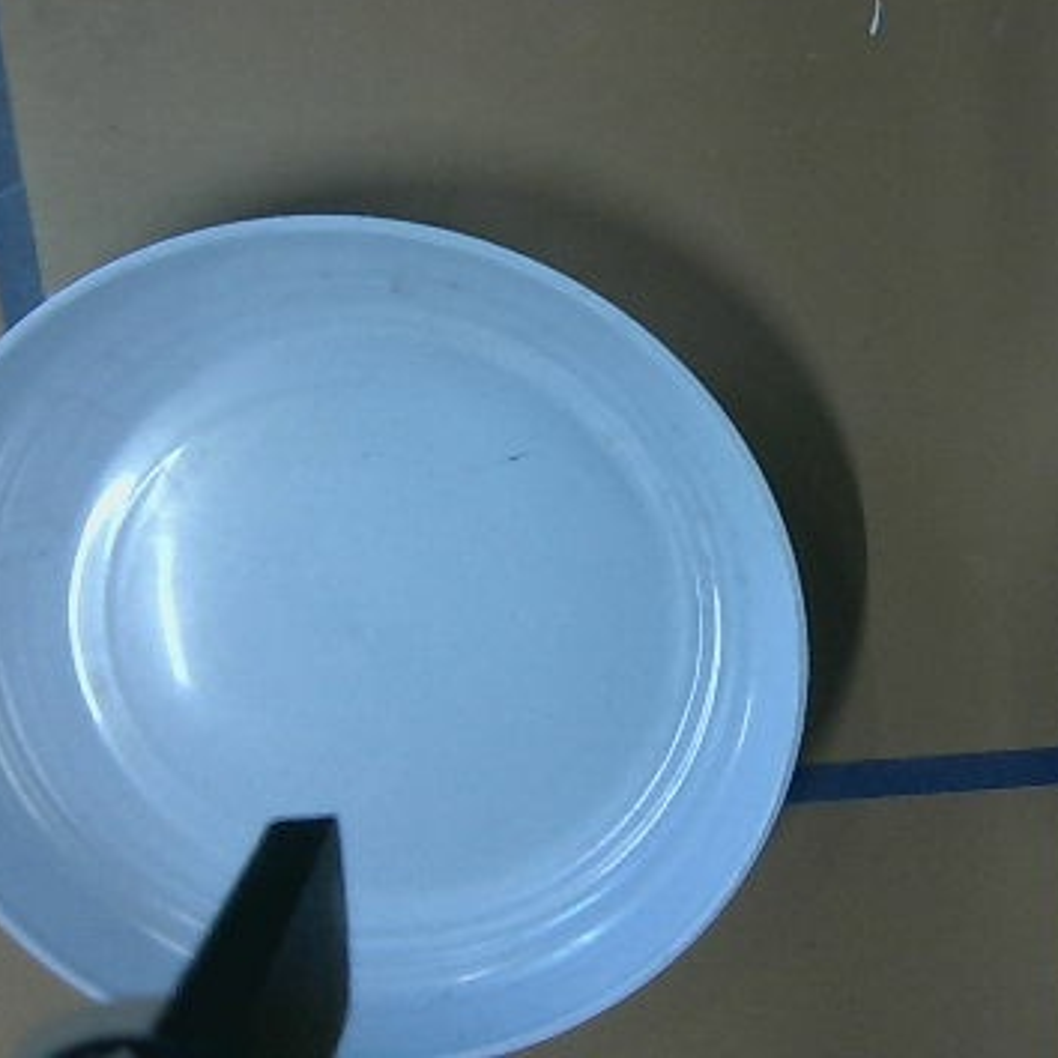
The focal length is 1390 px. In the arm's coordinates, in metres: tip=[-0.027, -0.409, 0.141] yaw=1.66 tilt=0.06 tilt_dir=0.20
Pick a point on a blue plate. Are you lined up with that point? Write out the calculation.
Blue plate: pixel (336, 614)
Spot straight below the gripper: (705, 490)
Error right in the image ≈ -0.085 m
Error up in the image ≈ -0.031 m
Image right, in the arm's axes = (cos(yaw), sin(yaw)) = (cos(1.66), sin(1.66)) = (-0.089, 0.996)
Image up, in the arm's axes = (-sin(yaw), cos(yaw)) = (-0.996, -0.089)
Move = error right × image right + error up × image up = -0.085 × (-0.089, 0.996) + (-0.031) × (-0.996, -0.089) = (0.038, -0.082) m
New position = tip + move = (-0.027, -0.409) + (0.038, -0.082) = (0.011, -0.491) m
Distance to move = √(0.038² + (-0.082)²) = 0.090 m
Lined up (within 0.02 m)? 0.090 ≥ 0.02, so no
